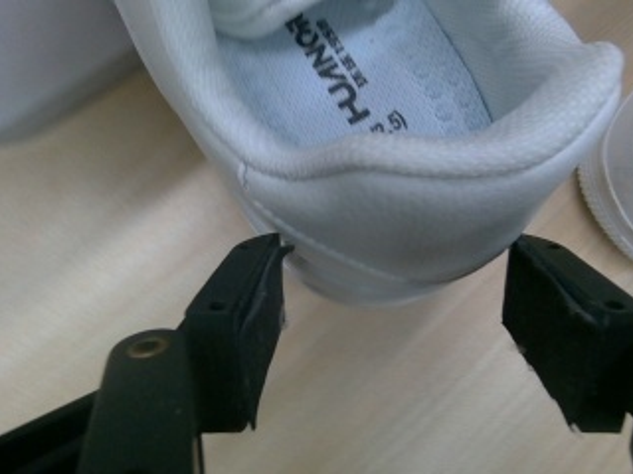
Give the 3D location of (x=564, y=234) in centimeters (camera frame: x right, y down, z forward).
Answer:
(11.3, -0.1, 18.6)

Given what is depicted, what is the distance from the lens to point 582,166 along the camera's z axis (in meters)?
0.18

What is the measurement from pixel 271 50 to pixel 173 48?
5.5 centimetres

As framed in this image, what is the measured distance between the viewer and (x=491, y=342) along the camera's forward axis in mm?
177

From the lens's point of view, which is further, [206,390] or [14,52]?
[14,52]

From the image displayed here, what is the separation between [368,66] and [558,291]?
91 millimetres

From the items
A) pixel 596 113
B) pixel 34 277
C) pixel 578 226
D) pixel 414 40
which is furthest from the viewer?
pixel 578 226

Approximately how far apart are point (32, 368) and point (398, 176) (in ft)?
0.51

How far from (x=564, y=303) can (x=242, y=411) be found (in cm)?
6.0

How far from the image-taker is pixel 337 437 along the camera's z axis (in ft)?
0.55

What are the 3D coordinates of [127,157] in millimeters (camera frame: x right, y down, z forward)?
(-73, -31, 172)

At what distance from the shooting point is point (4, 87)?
166mm

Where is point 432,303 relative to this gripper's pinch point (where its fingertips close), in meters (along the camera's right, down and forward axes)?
(0.030, 0.020, 0.065)

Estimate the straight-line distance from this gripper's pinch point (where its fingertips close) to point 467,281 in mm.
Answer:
82

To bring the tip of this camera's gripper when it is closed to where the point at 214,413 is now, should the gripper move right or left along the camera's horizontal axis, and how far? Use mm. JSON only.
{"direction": "left", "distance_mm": 36}

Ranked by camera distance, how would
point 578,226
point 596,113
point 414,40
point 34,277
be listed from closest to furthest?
point 596,113 → point 414,40 → point 34,277 → point 578,226

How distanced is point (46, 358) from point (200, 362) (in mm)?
121

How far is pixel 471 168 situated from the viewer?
7.0 cm

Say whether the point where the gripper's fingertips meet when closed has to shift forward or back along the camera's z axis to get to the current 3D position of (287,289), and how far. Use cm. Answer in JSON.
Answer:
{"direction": "forward", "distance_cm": 6.0}

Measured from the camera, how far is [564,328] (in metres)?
0.07

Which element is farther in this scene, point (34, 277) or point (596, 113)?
point (34, 277)

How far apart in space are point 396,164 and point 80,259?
0.462 feet

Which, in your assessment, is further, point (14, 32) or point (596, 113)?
point (14, 32)

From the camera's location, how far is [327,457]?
16.7cm

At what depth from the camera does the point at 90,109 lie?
0.17m

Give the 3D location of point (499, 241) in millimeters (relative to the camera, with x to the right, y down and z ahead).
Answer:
(37, 1, 84)

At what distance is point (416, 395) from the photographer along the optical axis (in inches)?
6.78
